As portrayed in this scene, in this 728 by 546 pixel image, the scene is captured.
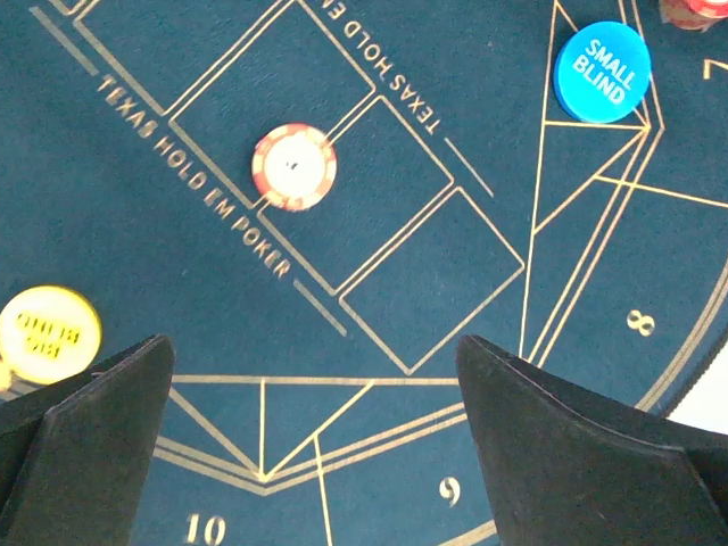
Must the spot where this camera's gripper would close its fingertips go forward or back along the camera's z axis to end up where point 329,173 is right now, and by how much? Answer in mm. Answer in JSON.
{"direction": "forward", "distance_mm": 91}

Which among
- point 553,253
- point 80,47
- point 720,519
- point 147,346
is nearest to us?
point 720,519

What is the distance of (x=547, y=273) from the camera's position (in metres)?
0.283

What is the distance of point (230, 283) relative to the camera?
0.256 meters

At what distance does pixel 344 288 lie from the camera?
0.266m

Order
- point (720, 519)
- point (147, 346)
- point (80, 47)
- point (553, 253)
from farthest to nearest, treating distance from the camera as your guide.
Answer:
point (553, 253)
point (80, 47)
point (147, 346)
point (720, 519)

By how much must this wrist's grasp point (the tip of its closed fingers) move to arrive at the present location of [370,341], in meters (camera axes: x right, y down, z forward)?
(0.017, 0.018, 0.125)

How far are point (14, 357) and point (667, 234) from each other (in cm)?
36.4

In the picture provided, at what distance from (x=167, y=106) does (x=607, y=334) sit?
0.896 ft

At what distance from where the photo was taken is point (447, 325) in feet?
0.914

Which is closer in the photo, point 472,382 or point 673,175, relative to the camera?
point 472,382

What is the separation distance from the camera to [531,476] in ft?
0.330

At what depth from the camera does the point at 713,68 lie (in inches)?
10.97

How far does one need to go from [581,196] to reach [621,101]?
0.169ft

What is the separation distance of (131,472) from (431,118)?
8.48 inches

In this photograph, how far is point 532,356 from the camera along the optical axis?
289mm

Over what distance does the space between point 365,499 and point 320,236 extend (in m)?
0.158

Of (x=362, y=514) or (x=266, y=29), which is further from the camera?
(x=362, y=514)

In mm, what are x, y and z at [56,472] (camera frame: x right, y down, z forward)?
(-53, 34, 79)

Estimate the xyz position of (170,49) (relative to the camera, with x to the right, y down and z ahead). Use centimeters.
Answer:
(-9.6, -11.0, 23.3)

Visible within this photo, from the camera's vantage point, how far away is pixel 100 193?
0.781 feet

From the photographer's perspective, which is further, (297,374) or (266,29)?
(297,374)

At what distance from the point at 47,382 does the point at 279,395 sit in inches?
4.89

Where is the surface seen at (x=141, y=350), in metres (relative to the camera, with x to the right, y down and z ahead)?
(-0.057, 0.020, 0.120)

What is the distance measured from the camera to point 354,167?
25.7 centimetres

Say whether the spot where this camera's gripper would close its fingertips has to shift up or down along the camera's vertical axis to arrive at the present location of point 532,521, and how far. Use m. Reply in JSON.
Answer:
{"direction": "down", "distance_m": 0.030}

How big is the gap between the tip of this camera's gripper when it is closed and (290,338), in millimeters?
121
